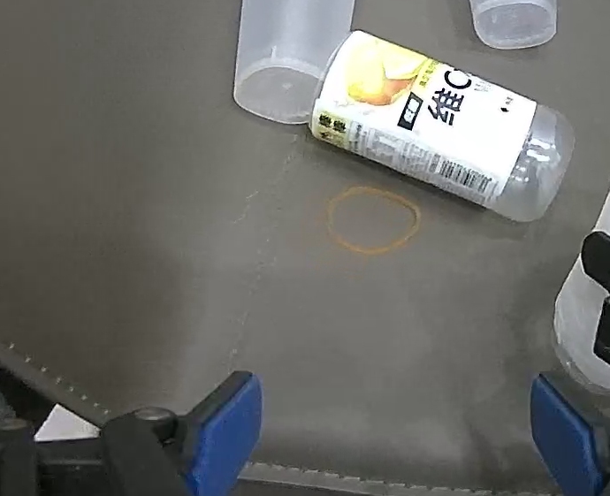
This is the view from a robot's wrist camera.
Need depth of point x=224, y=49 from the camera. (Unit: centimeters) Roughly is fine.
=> About 34 centimeters.
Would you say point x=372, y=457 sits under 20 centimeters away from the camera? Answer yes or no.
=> No.
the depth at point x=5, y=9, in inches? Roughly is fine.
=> About 7 inches.
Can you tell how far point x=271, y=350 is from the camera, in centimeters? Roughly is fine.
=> About 31 centimeters.
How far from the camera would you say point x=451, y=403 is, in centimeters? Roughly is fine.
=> About 30 centimeters.
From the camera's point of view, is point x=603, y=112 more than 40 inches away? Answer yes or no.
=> No.
